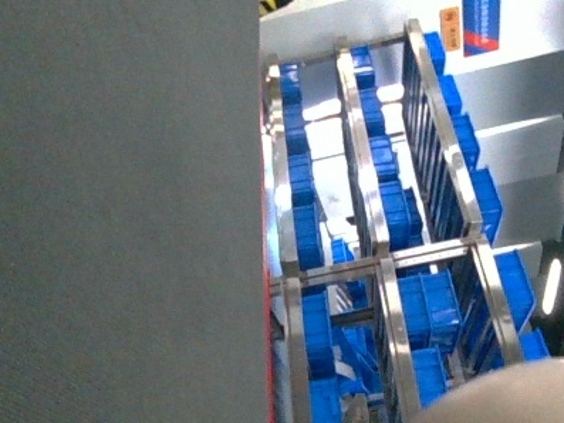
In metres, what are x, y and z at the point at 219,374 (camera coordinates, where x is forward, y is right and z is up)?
(0.601, -0.066, -0.173)

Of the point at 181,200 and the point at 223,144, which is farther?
the point at 223,144

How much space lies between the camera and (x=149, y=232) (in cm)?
49.9

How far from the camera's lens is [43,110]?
0.374 metres

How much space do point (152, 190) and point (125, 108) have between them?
0.237 feet

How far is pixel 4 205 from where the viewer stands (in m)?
0.316

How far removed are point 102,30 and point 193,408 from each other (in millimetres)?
327

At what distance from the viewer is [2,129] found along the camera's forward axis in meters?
0.329

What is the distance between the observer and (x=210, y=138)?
0.750m

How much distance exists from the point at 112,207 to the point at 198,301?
0.175 m

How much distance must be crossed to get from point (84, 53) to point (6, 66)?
0.352 feet

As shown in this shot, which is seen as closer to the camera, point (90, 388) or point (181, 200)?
point (90, 388)

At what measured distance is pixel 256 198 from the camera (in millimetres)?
926

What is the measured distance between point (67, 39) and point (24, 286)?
0.635ft

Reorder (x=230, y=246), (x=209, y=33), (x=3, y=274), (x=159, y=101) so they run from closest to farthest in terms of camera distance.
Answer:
(x=3, y=274) → (x=159, y=101) → (x=230, y=246) → (x=209, y=33)

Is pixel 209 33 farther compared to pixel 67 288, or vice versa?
pixel 209 33

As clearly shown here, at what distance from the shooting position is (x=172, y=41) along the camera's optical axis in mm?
669

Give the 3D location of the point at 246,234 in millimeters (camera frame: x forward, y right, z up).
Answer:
(826, -49, -35)

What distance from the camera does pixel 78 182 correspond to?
1.302 feet

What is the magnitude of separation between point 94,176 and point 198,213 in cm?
22.3

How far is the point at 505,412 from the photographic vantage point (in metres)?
0.073

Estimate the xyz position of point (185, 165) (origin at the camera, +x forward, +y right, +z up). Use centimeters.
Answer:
(62.8, -10.0, 4.7)

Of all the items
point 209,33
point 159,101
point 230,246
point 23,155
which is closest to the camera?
point 23,155
